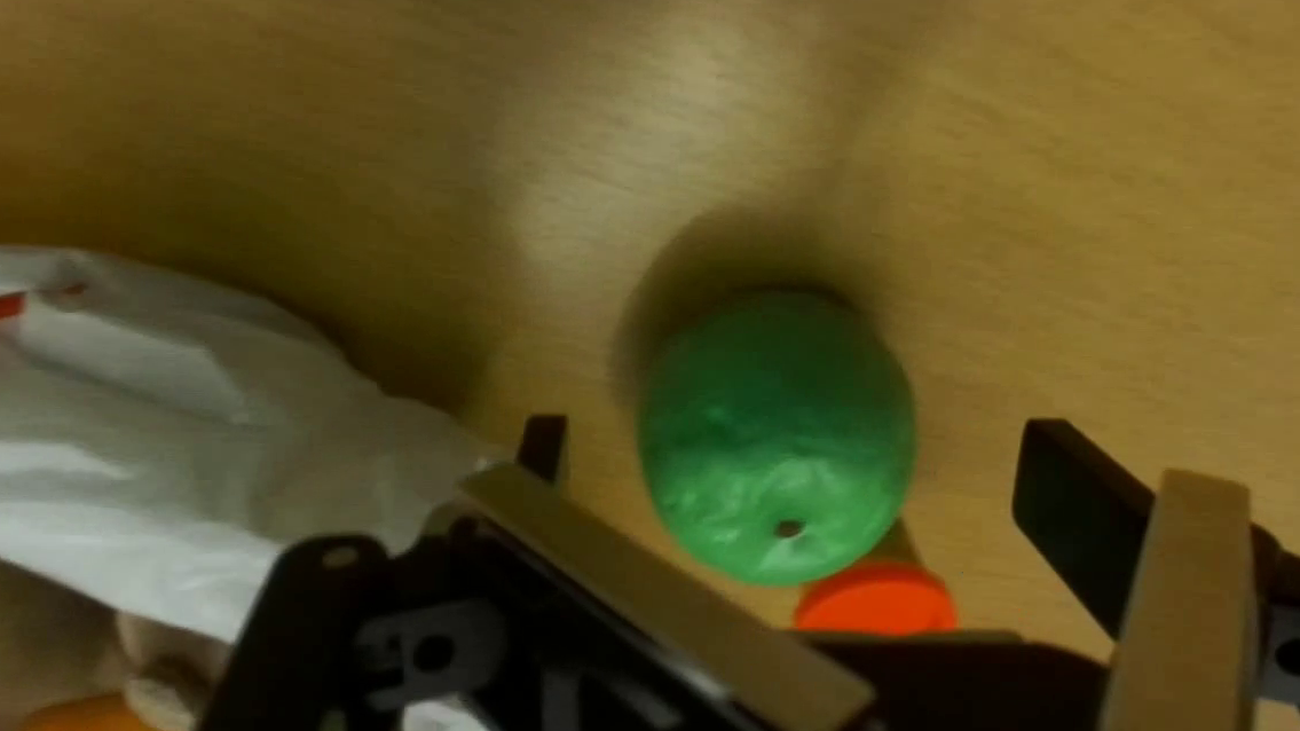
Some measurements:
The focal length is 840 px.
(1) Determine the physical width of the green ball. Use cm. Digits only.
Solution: 7.5
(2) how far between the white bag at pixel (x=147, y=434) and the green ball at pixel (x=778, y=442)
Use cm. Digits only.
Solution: 14.1
